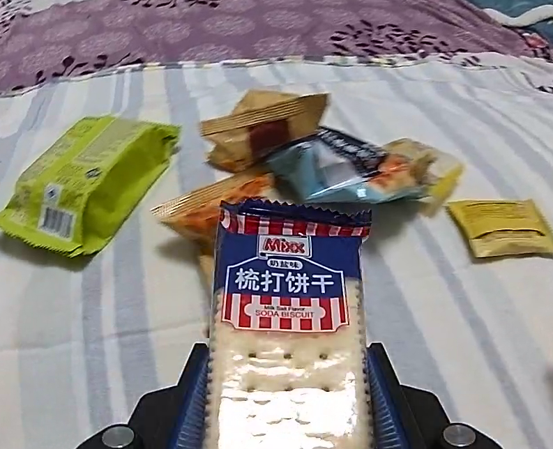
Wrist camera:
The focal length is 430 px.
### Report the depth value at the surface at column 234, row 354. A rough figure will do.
approx. 11 cm

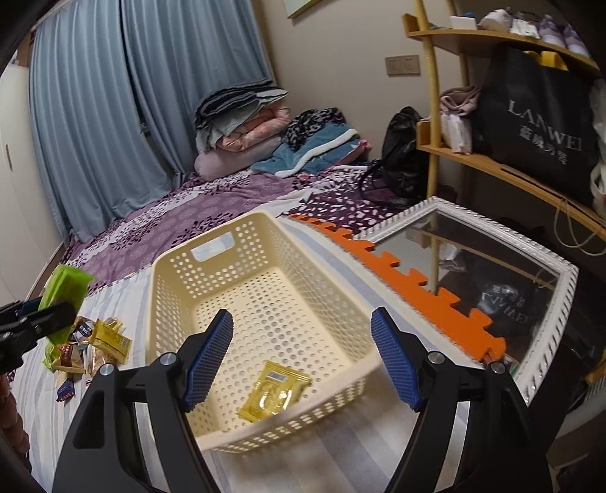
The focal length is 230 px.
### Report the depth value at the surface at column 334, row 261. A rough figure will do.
approx. 37 cm

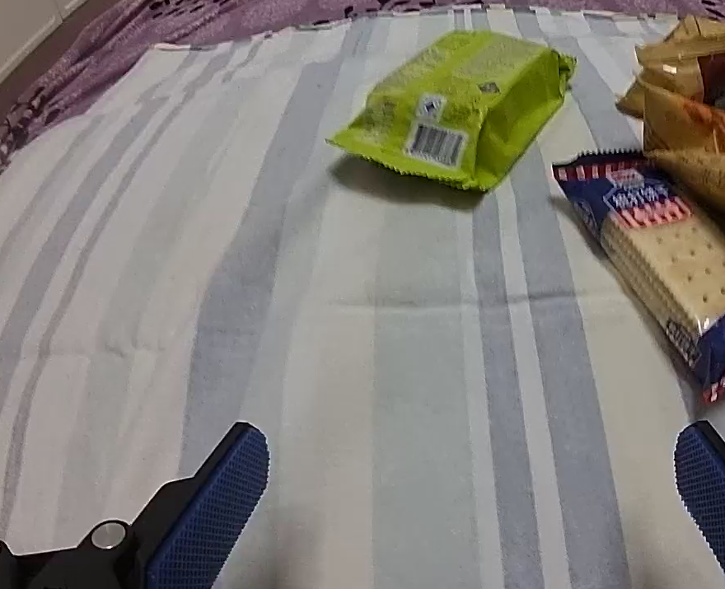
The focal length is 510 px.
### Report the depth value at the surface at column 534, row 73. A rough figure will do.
approx. 24 cm

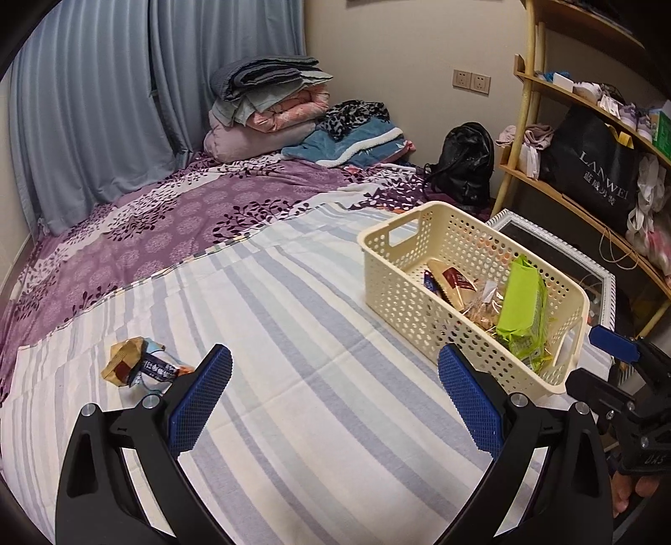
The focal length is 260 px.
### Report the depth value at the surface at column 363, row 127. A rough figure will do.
approx. 109 cm

